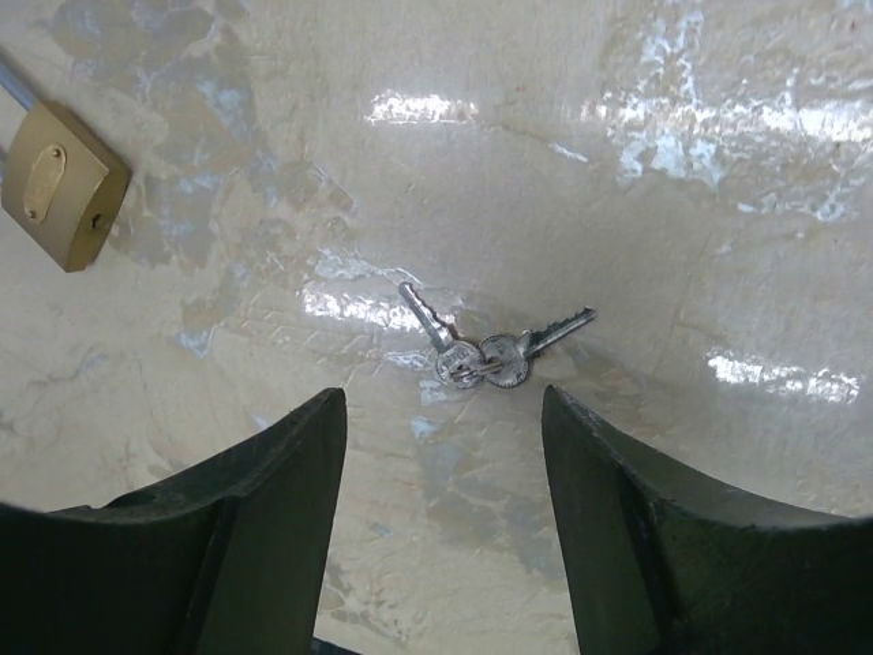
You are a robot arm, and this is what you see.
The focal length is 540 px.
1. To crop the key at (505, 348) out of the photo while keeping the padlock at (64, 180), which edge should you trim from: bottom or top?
bottom
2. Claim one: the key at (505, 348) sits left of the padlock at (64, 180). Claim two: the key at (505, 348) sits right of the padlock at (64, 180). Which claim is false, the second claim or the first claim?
the first claim
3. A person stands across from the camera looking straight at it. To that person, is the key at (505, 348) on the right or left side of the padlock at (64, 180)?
left
